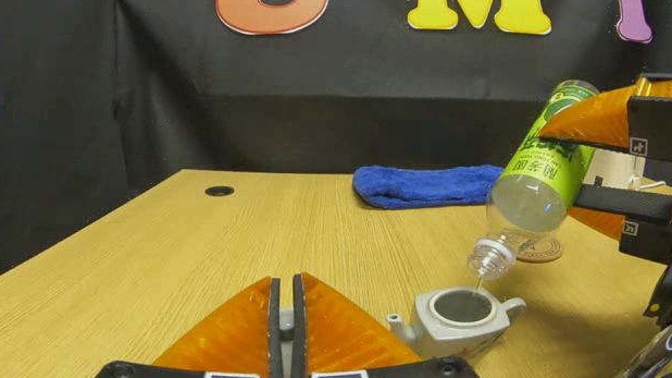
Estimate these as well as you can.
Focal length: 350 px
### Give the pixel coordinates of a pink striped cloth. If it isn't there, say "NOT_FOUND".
NOT_FOUND

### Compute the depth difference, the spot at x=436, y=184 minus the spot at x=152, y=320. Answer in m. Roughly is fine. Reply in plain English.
About 0.33 m further away.

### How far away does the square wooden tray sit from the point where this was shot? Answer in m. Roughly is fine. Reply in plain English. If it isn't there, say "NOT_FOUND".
NOT_FOUND

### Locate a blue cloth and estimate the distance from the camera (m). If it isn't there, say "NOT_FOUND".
x=424, y=185, 0.57 m

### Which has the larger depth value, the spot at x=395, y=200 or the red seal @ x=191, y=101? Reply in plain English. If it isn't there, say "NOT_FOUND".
NOT_FOUND

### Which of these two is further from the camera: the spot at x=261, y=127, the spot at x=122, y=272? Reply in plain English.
The spot at x=261, y=127 is the more distant one.

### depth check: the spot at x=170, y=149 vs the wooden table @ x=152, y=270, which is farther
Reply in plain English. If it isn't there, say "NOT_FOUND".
My answer is the spot at x=170, y=149.

